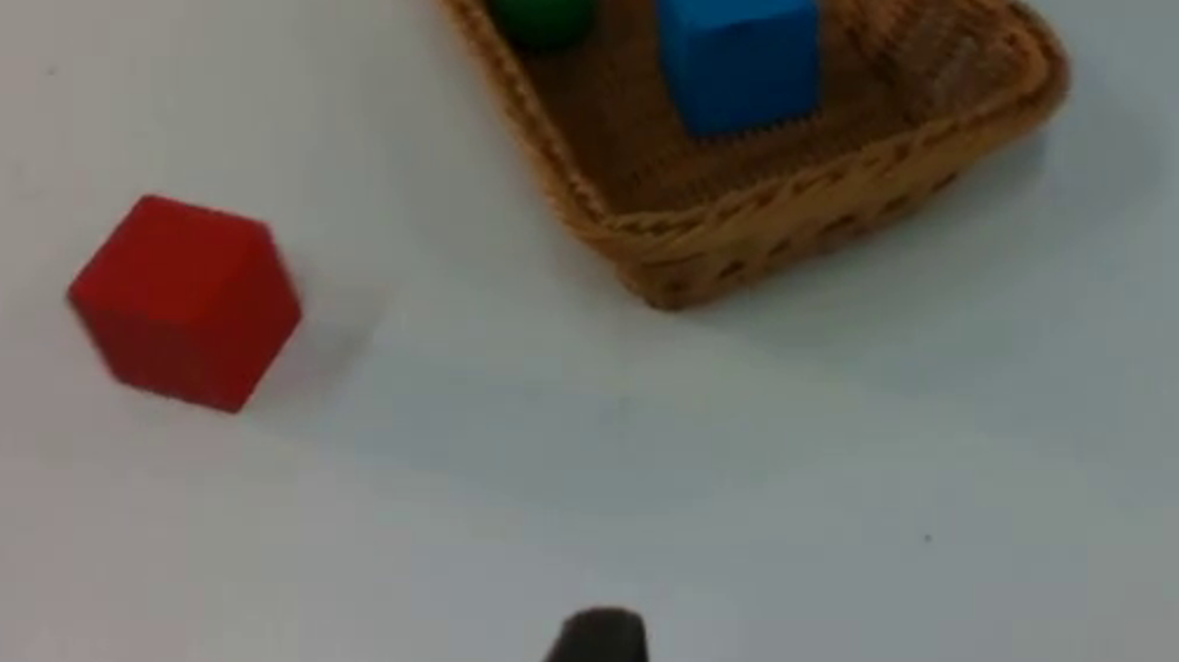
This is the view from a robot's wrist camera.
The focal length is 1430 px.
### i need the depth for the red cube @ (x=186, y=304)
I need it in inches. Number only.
18.1

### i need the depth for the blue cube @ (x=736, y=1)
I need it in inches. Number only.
20.3

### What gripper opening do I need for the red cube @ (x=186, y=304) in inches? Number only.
2.6

